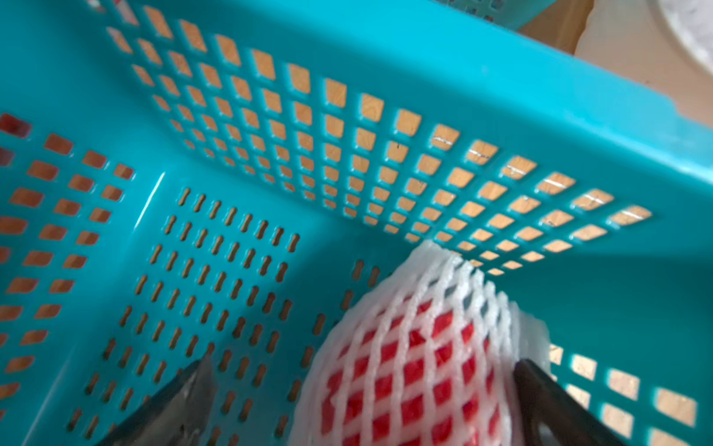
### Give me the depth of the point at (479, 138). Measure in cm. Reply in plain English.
Seen from the camera, the point at (479, 138) lies at a depth of 7.6 centimetres.

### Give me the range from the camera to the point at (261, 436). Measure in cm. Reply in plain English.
The point at (261, 436) sits 15.7 centimetres from the camera.

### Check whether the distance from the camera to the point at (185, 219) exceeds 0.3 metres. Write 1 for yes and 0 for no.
0

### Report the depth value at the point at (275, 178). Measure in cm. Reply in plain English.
The camera sees the point at (275, 178) at a depth of 15.6 centimetres.

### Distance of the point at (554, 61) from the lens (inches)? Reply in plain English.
The camera is separated from the point at (554, 61) by 2.5 inches.

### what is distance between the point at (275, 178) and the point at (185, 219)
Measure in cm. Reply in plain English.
The straight-line distance between the point at (275, 178) and the point at (185, 219) is 5.9 centimetres.

